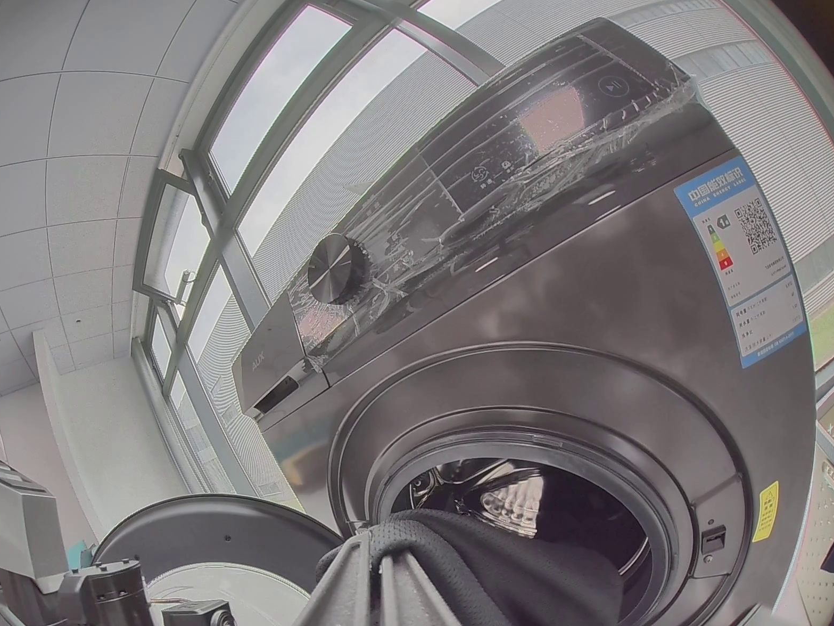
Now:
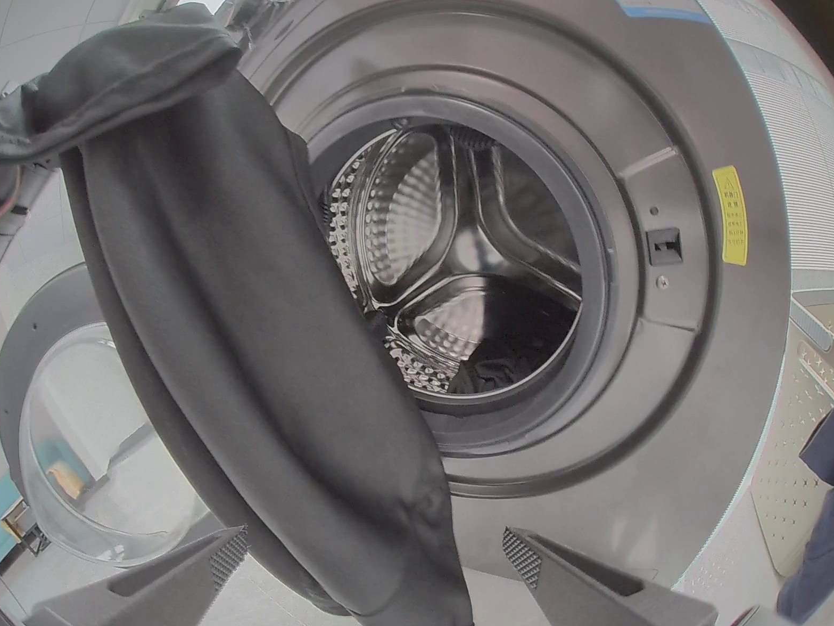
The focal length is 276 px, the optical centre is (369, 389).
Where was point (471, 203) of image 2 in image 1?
hidden
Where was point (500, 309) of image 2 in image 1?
[562, 486]
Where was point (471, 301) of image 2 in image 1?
[536, 483]
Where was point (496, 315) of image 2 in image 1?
[559, 491]
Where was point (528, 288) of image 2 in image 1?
hidden
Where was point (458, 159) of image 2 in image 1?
hidden
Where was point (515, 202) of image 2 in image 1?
hidden
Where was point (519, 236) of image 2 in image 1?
hidden
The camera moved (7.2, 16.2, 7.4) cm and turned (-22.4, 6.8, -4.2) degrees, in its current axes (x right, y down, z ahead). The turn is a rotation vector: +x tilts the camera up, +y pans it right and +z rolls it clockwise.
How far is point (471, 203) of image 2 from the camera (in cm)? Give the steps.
Match in image 1: hidden, so can't triangulate
Depth ≈ 36.0 cm
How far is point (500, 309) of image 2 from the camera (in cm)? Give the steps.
Match in image 1: (562, 486)
Lens distortion: too large to triangulate
Depth ≈ 45.6 cm
